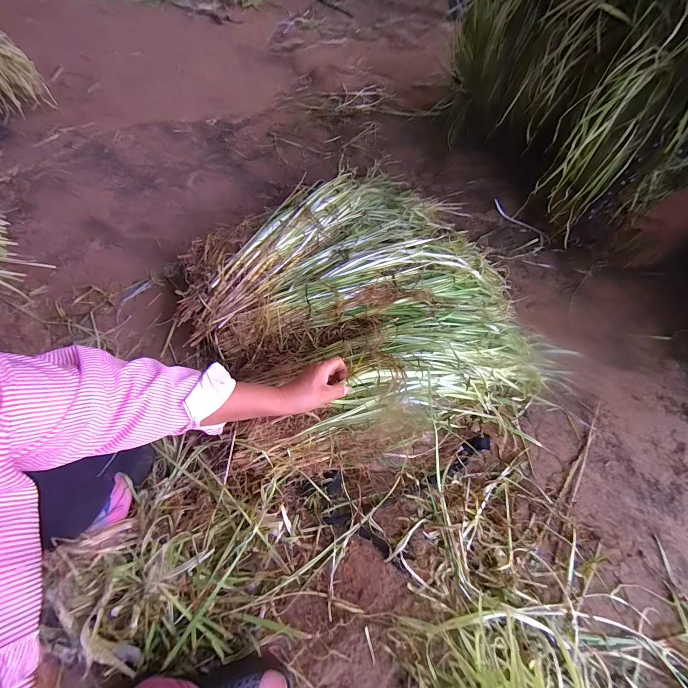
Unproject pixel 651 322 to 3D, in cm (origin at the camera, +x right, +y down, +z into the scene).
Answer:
(72.0, -5.0, 71.8)

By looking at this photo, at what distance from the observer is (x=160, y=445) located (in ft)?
1.986

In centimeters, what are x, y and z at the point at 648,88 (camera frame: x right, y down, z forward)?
(54.7, -45.9, 55.2)

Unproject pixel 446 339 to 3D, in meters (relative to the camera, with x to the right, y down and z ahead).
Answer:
(0.203, -0.009, 0.603)

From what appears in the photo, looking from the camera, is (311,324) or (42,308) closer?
(311,324)

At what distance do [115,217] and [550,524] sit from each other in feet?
4.403

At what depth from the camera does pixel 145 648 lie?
0.454 metres

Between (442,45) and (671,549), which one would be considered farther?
(442,45)

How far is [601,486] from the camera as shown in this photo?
58.5cm

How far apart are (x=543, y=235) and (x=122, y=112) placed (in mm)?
1512

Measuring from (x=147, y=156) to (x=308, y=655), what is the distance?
1.419 m

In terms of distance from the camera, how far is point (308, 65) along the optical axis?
1298 millimetres

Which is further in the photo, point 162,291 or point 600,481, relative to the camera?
point 162,291

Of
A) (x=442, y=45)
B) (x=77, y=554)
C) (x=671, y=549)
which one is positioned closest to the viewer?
(x=77, y=554)

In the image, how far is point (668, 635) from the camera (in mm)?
480

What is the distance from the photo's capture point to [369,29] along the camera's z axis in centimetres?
143.6

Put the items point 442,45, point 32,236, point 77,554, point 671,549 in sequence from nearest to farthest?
point 77,554 < point 671,549 < point 32,236 < point 442,45

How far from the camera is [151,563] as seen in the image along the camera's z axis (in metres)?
0.476

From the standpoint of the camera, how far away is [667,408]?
2.105ft

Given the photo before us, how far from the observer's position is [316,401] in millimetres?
443

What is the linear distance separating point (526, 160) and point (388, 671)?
1.143 metres

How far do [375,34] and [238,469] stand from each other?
1.902 m

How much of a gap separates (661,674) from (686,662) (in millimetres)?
43
